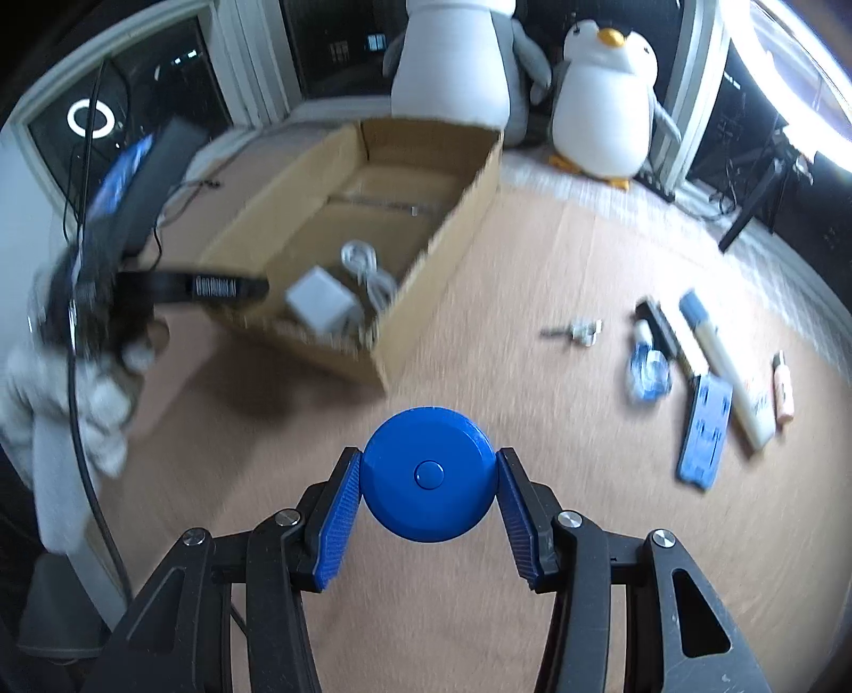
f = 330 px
> Would you mind estimating how wide the round blue tape measure is in mm? Reply in plain English.
Somewhere near 47 mm.
> Which is farther out, the round blue tape measure or the white charger block at x=324, y=304? Reply in plain English.
That's the white charger block.
